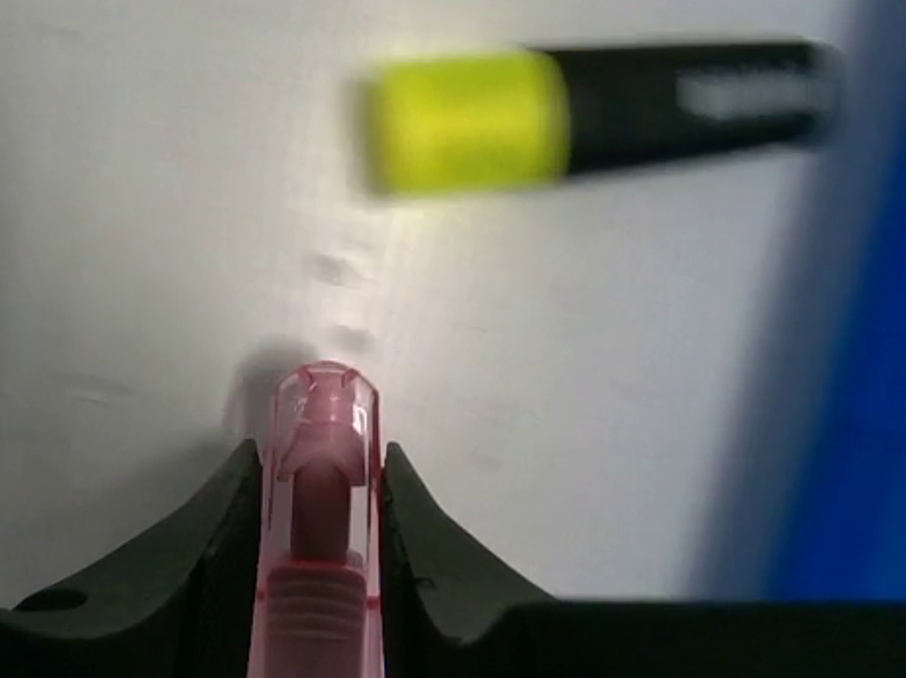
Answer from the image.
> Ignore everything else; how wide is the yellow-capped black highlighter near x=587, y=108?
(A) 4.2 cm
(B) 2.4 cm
B
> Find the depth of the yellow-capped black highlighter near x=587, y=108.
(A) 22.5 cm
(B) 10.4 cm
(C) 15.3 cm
C
